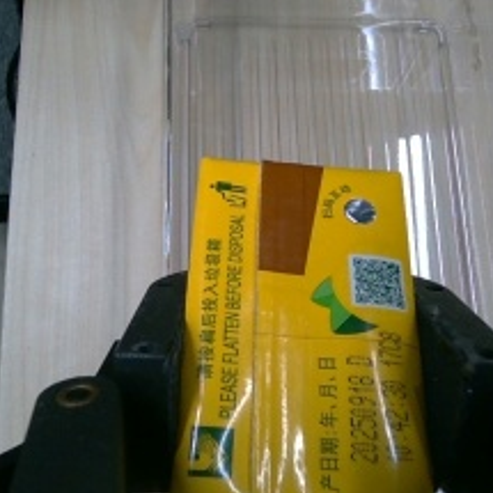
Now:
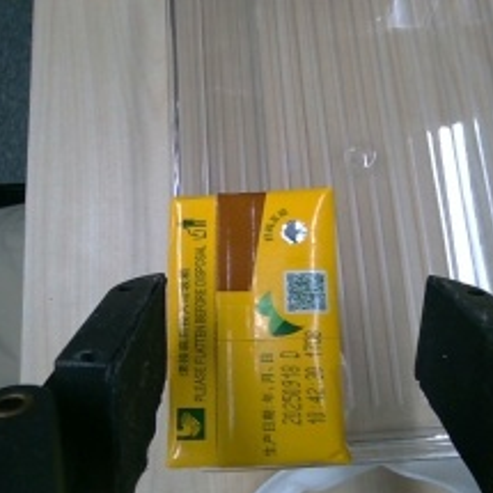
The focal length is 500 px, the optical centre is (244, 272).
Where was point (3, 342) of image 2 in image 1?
out of view
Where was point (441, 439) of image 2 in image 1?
hidden
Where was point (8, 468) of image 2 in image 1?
on the gripper
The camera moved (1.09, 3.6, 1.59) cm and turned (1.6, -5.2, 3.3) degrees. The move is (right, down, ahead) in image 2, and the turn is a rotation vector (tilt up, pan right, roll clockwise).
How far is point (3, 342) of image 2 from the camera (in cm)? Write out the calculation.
Same point in image 1: out of view, so can't triangulate
Estimated depth ~ 31.8 cm
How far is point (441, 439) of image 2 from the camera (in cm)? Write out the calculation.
Same point in image 1: hidden, so can't triangulate
Estimated depth ~ 21.1 cm
